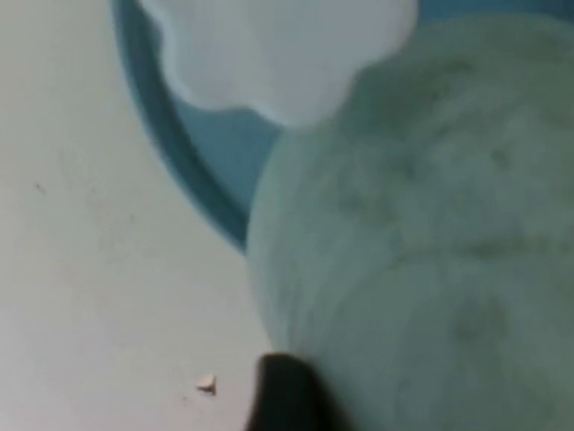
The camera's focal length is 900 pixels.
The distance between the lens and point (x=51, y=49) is 0.249 m.
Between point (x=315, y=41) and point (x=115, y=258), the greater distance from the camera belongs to point (x=115, y=258).
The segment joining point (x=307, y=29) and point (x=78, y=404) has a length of 0.195 m.
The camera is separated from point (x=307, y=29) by 0.113 m.
